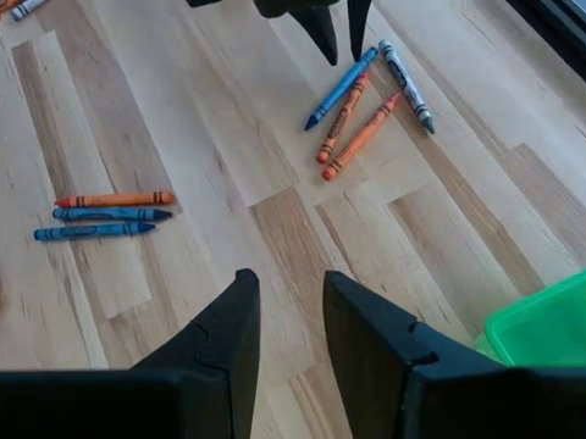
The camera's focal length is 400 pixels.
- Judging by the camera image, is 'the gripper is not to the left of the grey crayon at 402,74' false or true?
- false
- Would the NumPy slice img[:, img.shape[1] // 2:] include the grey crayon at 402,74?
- yes
